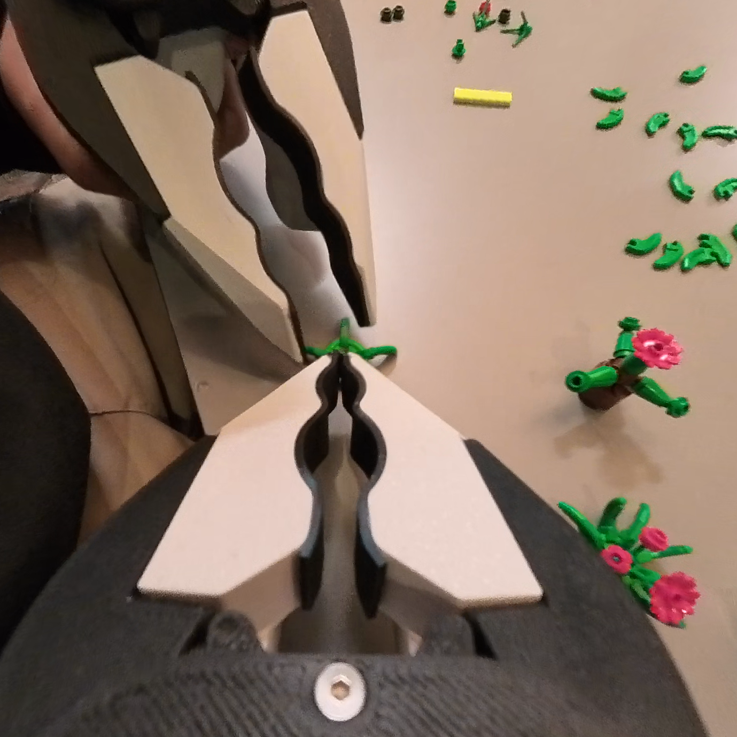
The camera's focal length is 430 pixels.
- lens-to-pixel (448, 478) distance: 8.5 cm
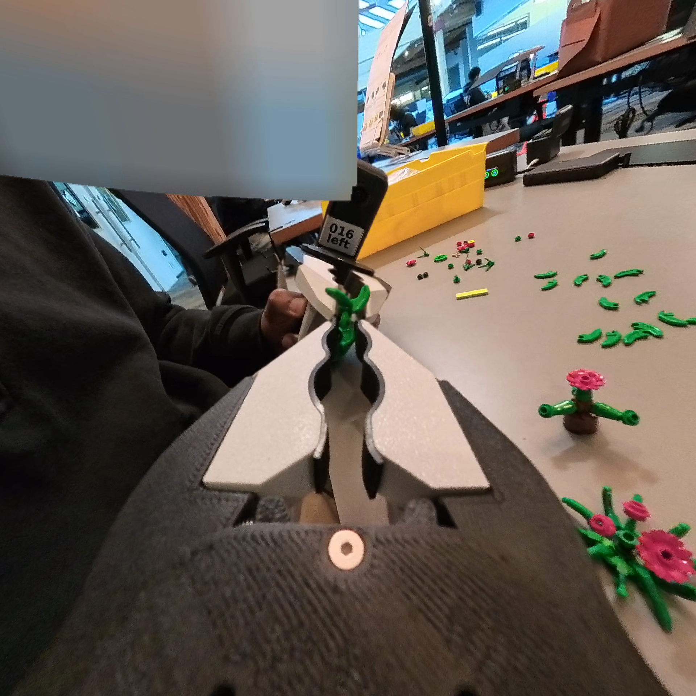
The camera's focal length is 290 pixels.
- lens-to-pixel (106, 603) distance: 4.7 cm
